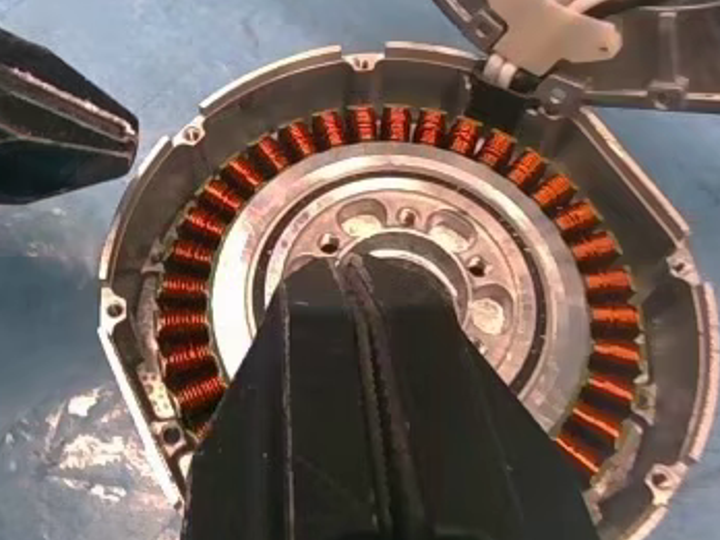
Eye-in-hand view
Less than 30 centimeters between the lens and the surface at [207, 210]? Yep.
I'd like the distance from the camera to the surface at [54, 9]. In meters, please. 0.189 meters.
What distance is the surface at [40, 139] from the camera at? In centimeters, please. 10.8 centimeters.
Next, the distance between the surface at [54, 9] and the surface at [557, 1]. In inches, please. 4.7 inches.
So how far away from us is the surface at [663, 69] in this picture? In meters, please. 0.137 meters.
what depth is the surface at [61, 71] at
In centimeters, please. 11.4 centimeters.
